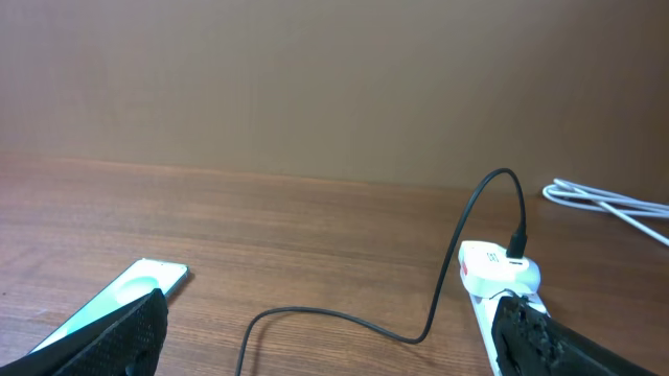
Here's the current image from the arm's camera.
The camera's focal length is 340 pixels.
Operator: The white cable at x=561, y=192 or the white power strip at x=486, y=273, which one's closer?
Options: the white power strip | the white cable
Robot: the white power strip
